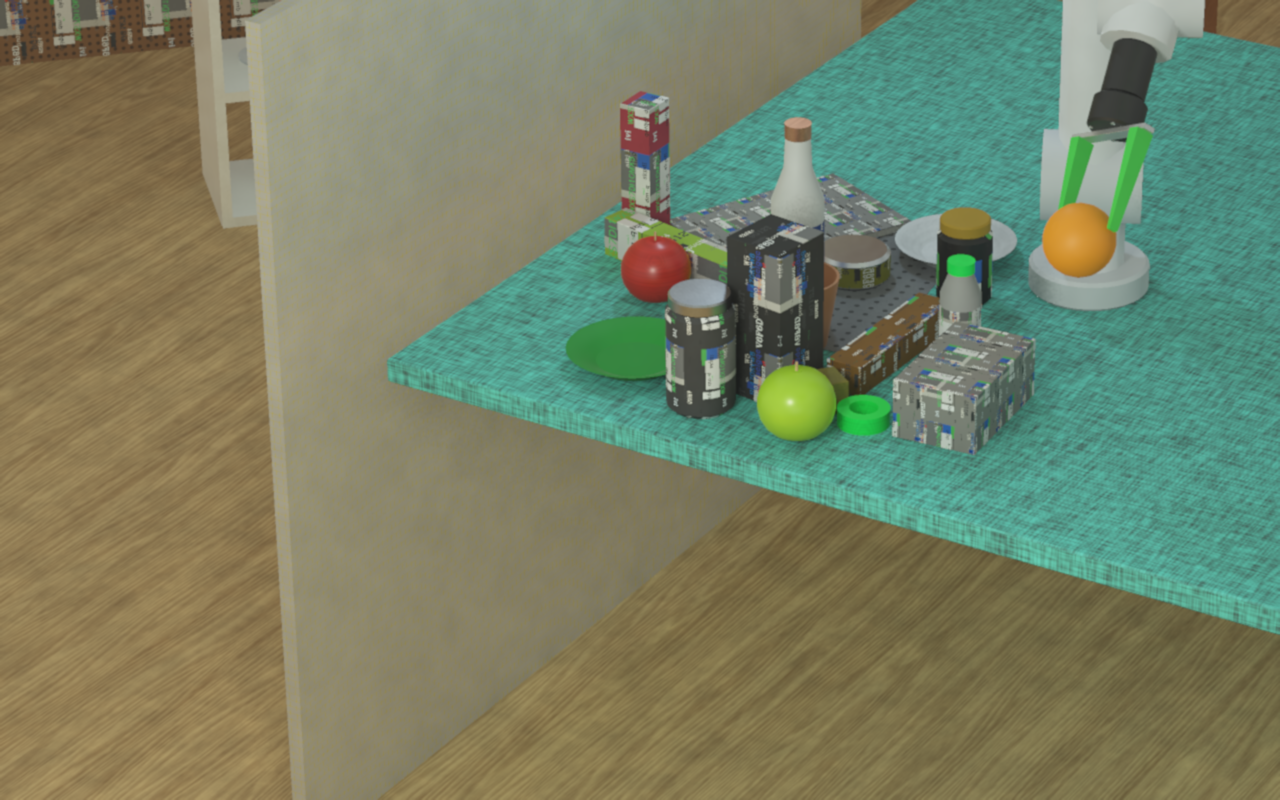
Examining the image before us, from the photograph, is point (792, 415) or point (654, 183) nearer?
point (792, 415)

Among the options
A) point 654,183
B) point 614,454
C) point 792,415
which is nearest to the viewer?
point 792,415

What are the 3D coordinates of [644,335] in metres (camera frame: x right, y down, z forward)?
(0.005, -0.072, 4.773)

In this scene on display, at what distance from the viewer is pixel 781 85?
569.7cm

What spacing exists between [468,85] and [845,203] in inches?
18.41

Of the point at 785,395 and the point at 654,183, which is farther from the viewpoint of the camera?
the point at 654,183

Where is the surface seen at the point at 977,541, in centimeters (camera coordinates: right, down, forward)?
(34.8, 14.6, 440.4)

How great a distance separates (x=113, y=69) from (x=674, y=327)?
114.57 inches

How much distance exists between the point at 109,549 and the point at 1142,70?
6.099ft

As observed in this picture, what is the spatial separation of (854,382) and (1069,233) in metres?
0.315

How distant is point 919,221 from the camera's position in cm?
500.2

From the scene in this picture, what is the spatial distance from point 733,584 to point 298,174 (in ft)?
3.824

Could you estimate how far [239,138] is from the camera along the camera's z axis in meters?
7.016

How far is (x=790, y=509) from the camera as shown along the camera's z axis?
5876 mm

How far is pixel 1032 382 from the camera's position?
463.8cm

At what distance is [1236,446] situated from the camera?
4.539m

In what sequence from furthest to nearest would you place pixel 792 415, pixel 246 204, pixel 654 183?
pixel 246 204 → pixel 654 183 → pixel 792 415

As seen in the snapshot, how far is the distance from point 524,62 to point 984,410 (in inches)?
34.84

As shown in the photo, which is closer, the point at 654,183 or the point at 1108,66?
the point at 1108,66

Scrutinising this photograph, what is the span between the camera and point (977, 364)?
4565 millimetres

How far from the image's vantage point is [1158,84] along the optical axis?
5.399m

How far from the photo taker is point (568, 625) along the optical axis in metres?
5.549

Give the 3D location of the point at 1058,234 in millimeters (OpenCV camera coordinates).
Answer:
(439, -174, 4485)
